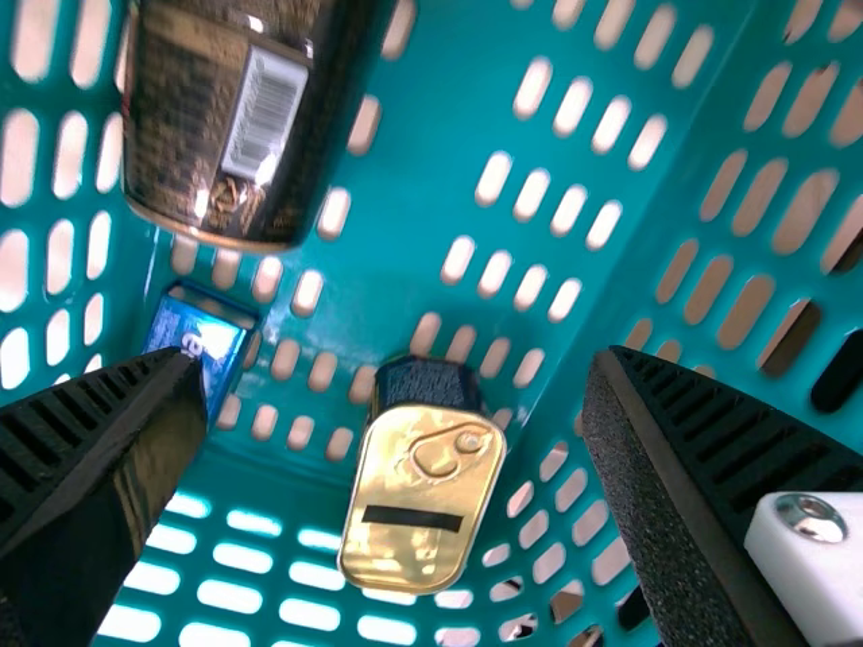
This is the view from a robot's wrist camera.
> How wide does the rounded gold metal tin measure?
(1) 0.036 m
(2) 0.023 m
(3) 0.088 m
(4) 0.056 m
4
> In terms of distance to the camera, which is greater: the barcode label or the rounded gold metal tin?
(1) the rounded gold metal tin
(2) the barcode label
1
